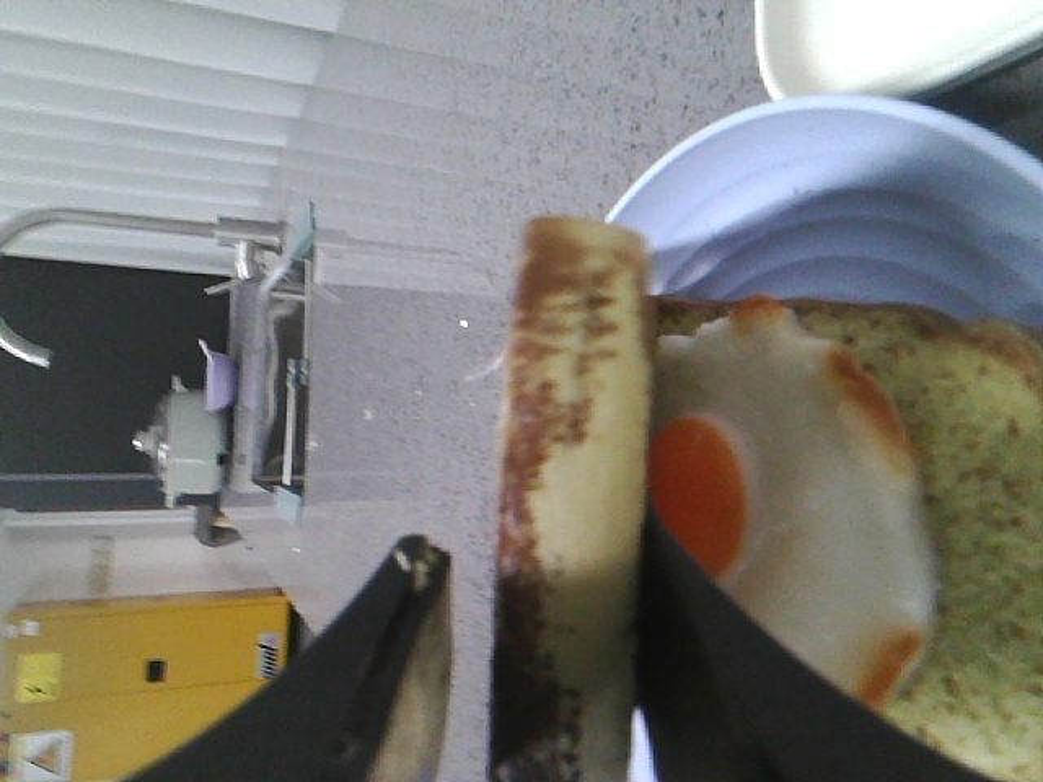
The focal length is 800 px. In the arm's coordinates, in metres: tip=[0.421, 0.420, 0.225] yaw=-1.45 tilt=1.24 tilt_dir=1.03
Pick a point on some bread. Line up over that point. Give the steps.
Bread: pixel (574, 419)
Spot straight below the gripper: (882, 586)
Offset right in the image ≈ 0.023 m (as if seen from straight overhead; perspective puts the point's pixel left of the landing spot)
Offset up in the image ≈ 0.020 m
Image right, in the arm's axes = (cos(yaw), sin(yaw)) = (cos(-1.45), sin(-1.45)) = (0.121, -0.993)
Image up, in the arm's axes = (-sin(yaw), cos(yaw)) = (0.993, 0.121)
Move = offset right × image right + offset up × image up = 0.023 × (0.121, -0.993) + 0.020 × (0.993, 0.121) = (0.023, -0.020) m
Target = tip + move = (0.421, 0.420) + (0.023, -0.020) = (0.444, 0.400) m
Distance to move = √(0.023² + (-0.020)²) = 0.030 m
Lined up to begin with (within 0.02 m)? 0.030 ≥ 0.02, so no
